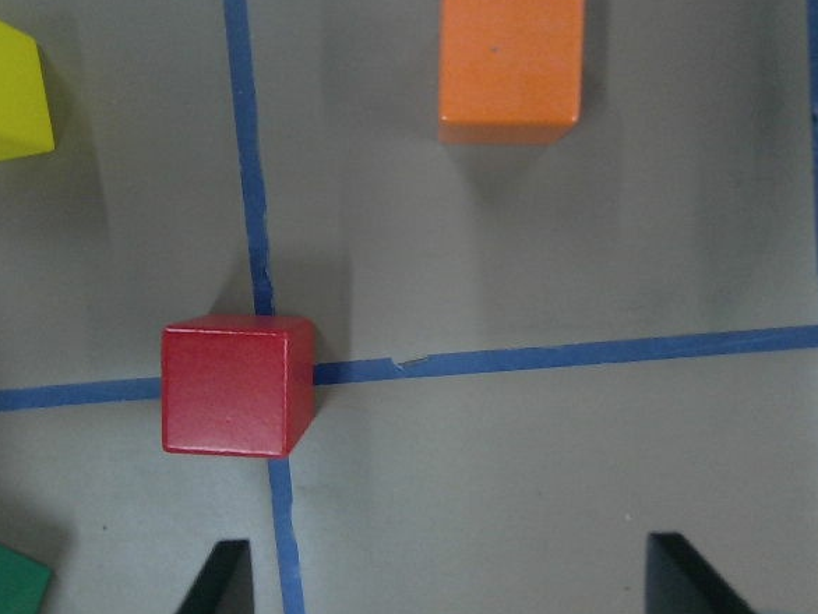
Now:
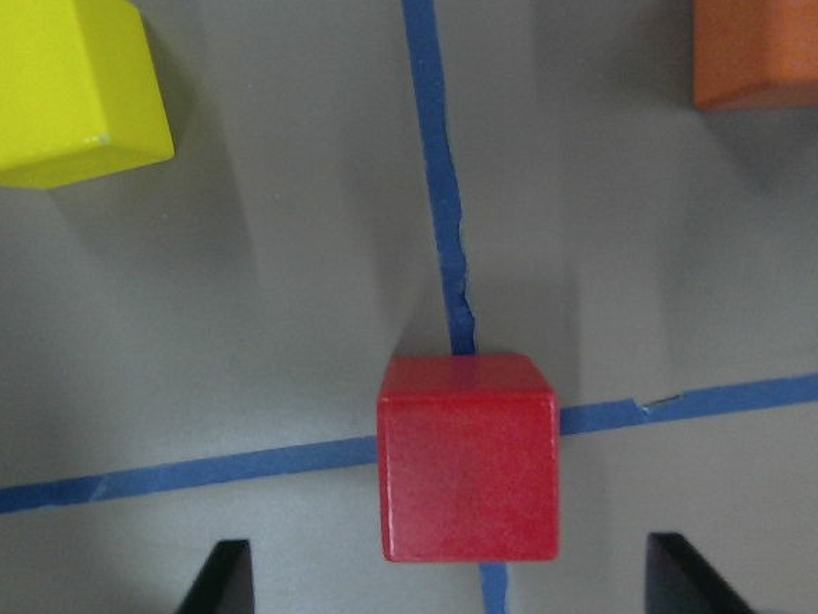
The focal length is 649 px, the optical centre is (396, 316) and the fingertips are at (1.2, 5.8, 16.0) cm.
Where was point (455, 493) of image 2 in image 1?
[211, 402]
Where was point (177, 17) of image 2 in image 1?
[64, 47]
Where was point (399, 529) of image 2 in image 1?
[171, 426]
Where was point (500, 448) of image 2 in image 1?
[245, 369]
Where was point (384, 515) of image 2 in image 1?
[163, 417]
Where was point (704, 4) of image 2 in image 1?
[439, 65]
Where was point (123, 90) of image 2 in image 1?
[7, 97]
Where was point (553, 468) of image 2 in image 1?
[283, 386]
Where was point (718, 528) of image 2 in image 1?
[451, 464]
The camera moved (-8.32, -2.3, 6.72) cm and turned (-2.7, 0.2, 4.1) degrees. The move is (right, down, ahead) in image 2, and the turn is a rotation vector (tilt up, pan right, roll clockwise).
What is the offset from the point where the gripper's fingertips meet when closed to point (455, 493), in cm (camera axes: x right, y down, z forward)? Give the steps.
Match in image 1: (211, 402)
Lens distortion: small
Corrected for the turn = (211, 402) rotated by (2.7, -0.2, -4.1) degrees = (215, 384)
Shift in x = 215 - 455 = -240 px
Pixels from centre = 215 - 396 = -181 px
Depth = (focal length × move right - pixels from centre × move ahead) / shift = (649 × (-8.32) - (-181) × 6.72) / (-240) = (-5399.68 - (-1216.32)) / (-240) = -4183.36 / (-240) = 17.4 cm
Right of the camera = (x - centre x) × depth / focal length = (455 - 396) × 17.4 / 649 = 1.6 cm
Down from the camera = (y - centre y) × depth / focal length = (493 - 316) × 17.4 / 649 = 4.7 cm
From the fingertips = (right, down, depth) - fingertips = (1.6, 4.7, 17.4) - (1.2, 5.8, 16.0) = (0.4, -1.1, 1.4) cm
Would the fingertips close on that exact spot? maybe
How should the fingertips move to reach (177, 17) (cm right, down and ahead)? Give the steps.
Match in image 1: (64, 47)
Lens distortion: small
Corrected for the turn = (64, 47) rotated by (2.7, -0.2, -4.1) degrees = (34, 35)
Shift in x = 34 - 177 = -143 px
Pixels from centre = 34 - 396 = -362 px
Depth = (focal length × move right - pixels from centre × move ahead) / shift = (649 × (-8.32) - (-362) × 6.72) / (-143) = (-5399.68 - (-2432.64)) / (-143) = -2967.04 / (-143) = 20.7 cm
Right of the camera = (x - centre x) × depth / focal length = (177 - 396) × 20.7 / 649 = -7.0 cm
Down from the camera = (y - centre y) × depth / focal length = (17 - 316) × 20.7 / 649 = -9.5 cm
From the fingertips = (right, down, depth) - fingertips = (-7.0, -9.5, 20.7) - (1.2, 5.8, 16.0) = (-8.2, -15.3, 4.7) cm
Would the fingertips close on that exact spot? no
